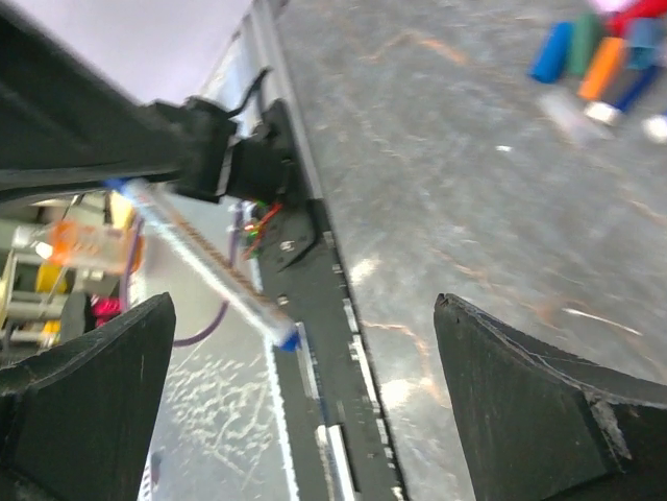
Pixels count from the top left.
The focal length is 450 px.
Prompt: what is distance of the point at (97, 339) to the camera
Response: 10 cm

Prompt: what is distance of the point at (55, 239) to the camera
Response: 71 cm

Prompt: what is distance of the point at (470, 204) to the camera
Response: 31 cm

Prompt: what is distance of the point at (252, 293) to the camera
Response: 18 cm

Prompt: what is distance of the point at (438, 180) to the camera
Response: 33 cm

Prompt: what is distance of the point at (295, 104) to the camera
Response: 50 cm

